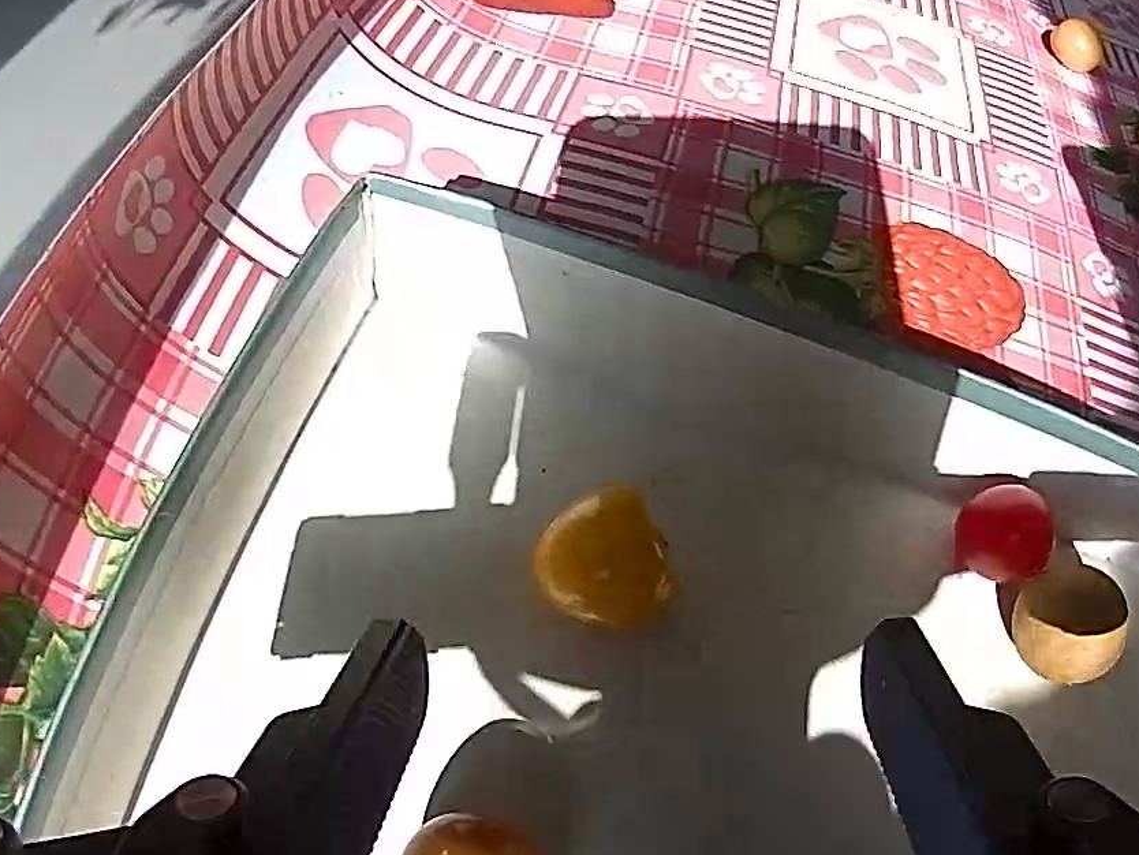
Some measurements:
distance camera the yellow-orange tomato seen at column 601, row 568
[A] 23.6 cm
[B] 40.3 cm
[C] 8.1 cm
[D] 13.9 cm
D
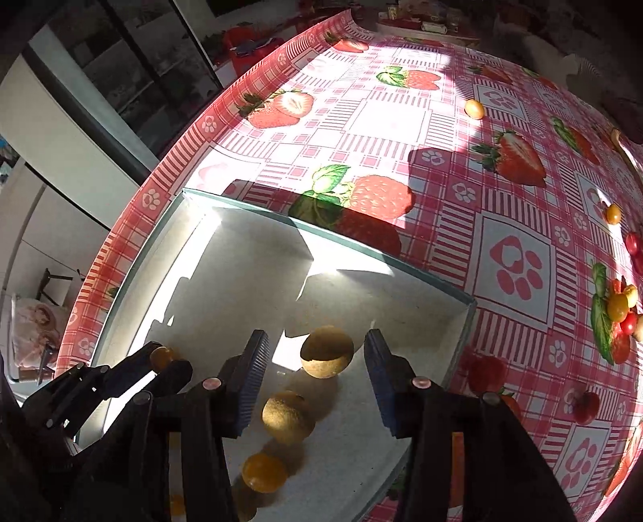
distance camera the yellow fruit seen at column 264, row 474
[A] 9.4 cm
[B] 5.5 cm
A
